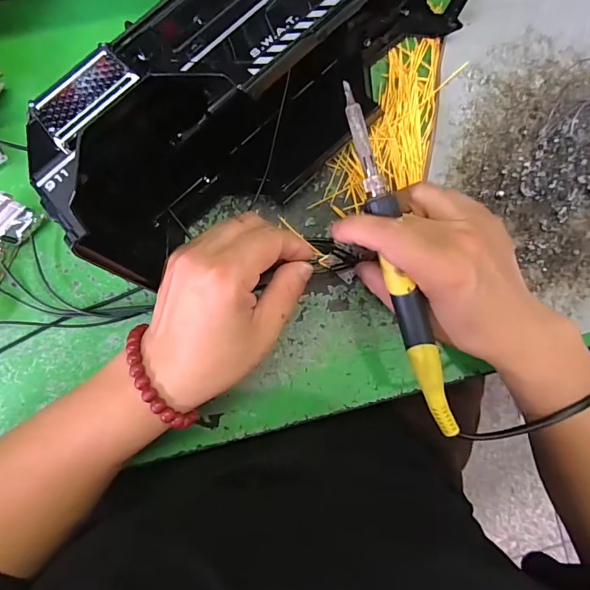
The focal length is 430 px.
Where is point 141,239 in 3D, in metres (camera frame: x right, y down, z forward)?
(-0.102, -0.038, 0.275)

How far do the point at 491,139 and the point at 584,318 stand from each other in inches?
5.58

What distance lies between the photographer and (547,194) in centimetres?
31.0

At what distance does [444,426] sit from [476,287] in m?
0.09

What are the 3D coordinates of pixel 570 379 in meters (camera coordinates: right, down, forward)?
(0.161, 0.047, 0.271)

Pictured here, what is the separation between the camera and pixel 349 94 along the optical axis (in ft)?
0.79

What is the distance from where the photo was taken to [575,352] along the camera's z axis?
27.5 cm

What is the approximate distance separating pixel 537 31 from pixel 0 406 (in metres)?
0.46

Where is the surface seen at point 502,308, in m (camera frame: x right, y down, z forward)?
(0.118, 0.005, 0.256)

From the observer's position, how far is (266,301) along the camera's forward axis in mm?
244

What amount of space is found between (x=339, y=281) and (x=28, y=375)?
224 millimetres

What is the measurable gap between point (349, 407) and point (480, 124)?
0.728ft

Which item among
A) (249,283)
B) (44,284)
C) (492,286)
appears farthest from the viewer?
(44,284)

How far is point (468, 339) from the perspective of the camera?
262 millimetres

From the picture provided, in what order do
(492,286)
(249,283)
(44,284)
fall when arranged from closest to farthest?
(249,283), (492,286), (44,284)

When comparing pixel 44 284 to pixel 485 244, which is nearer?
pixel 485 244

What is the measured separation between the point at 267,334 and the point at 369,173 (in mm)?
110

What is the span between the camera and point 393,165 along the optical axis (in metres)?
0.30

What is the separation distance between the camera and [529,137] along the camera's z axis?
0.30 meters

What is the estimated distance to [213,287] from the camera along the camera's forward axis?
0.689 ft

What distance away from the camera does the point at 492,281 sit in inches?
9.80

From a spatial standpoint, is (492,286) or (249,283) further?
(492,286)

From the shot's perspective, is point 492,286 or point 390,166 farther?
point 390,166
